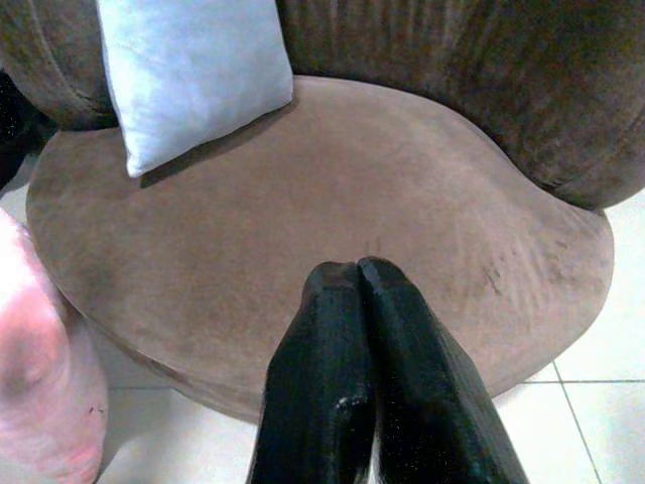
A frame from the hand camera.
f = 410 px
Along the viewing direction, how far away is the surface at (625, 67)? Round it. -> about 44 cm
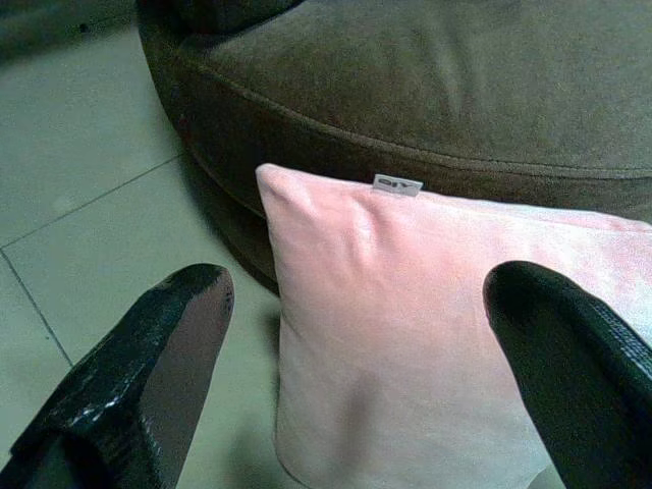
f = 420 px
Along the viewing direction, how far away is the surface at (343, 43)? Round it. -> about 30 cm
